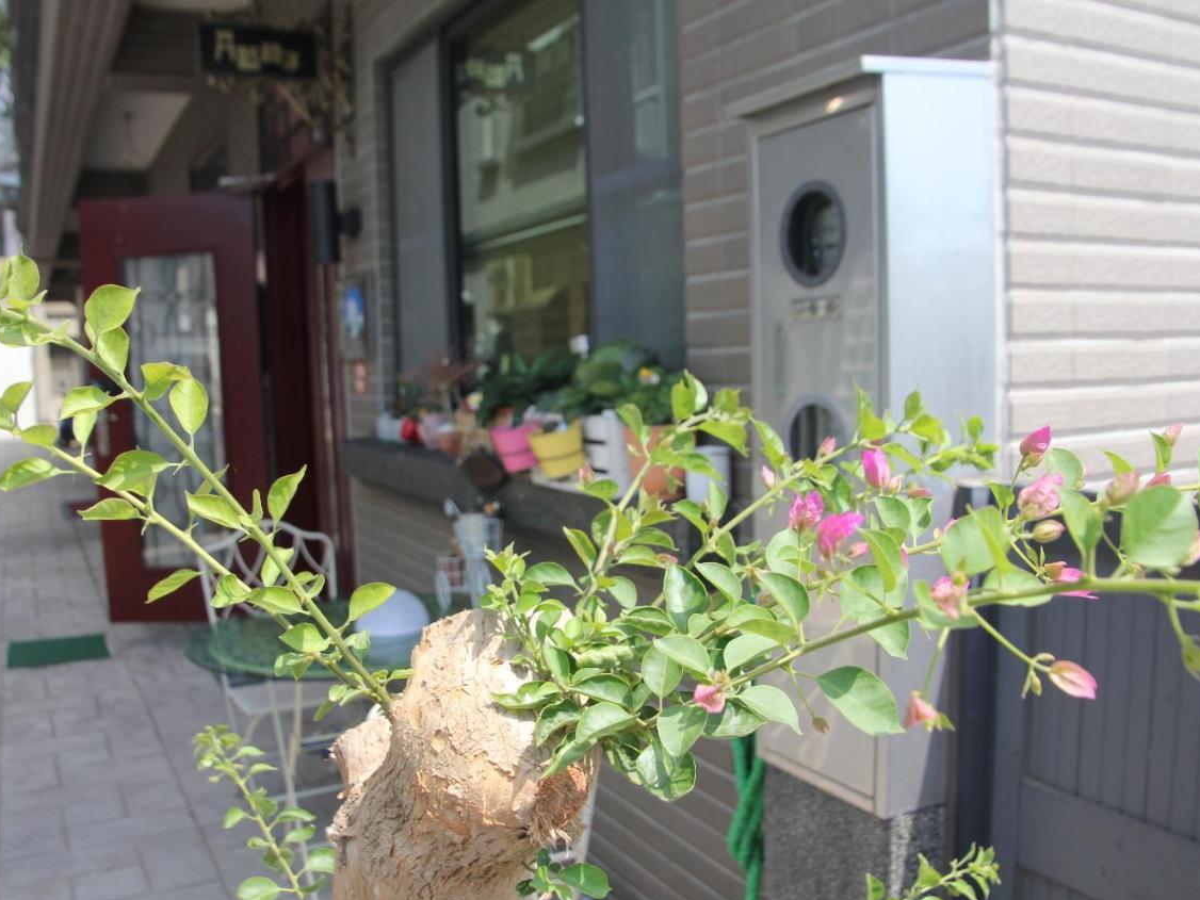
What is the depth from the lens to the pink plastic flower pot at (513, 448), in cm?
335.2
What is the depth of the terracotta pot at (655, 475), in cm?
269.1
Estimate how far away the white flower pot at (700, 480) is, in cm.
265.8
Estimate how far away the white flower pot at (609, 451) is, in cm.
290.6
